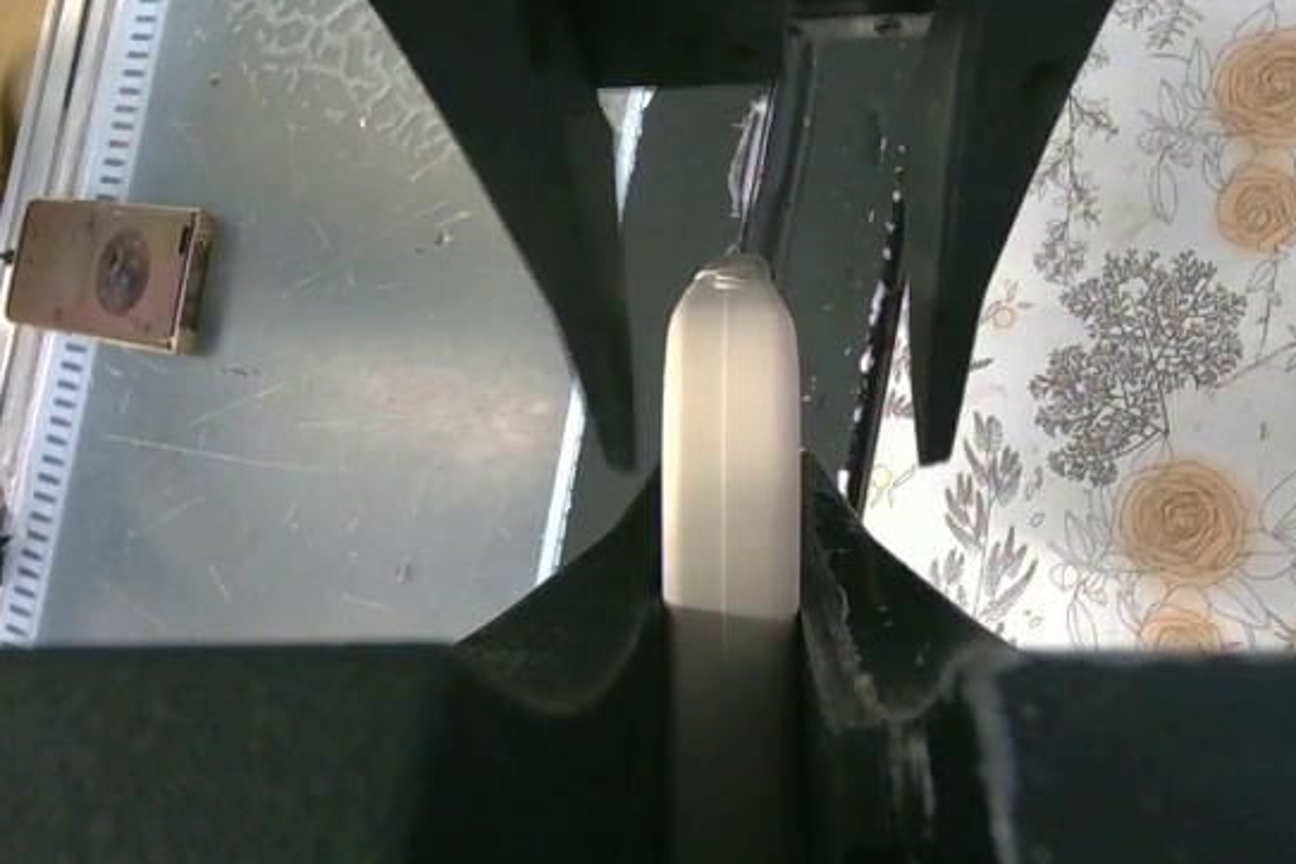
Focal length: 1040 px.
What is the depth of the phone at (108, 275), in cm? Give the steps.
Real size ≈ 7.6 cm
Opposite edges: (97, 338), (121, 204)
Size in pixels = √((121 - 97)² + (338 - 204)²) = 136 px
Distance = focal length · real size / size in pixels = 1040 · 7.6 / 136 = 58.1 cm
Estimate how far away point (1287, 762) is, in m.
0.03
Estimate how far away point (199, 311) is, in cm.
55.1
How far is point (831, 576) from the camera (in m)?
0.10
